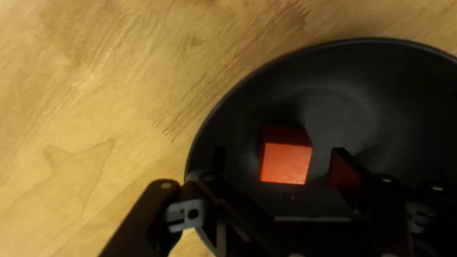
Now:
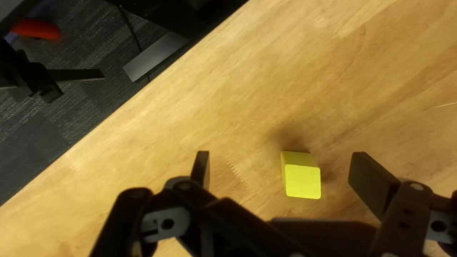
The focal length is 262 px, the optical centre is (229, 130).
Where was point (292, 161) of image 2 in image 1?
moved
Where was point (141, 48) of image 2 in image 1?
out of view
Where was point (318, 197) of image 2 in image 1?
moved
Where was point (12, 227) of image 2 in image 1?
out of view
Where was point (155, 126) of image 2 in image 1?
out of view
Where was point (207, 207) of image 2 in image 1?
on the gripper
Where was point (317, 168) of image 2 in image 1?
moved
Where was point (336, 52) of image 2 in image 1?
out of view
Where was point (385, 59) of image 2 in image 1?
out of view
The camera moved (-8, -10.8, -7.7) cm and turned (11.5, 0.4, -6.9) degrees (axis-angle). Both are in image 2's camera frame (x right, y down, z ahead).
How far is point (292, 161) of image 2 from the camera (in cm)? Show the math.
In image 1: it moved, so can't triangulate
Estimated depth ≈ 21.8 cm
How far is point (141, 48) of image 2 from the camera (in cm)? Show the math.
In image 1: out of view, so can't triangulate
Estimated depth ≈ 105.0 cm
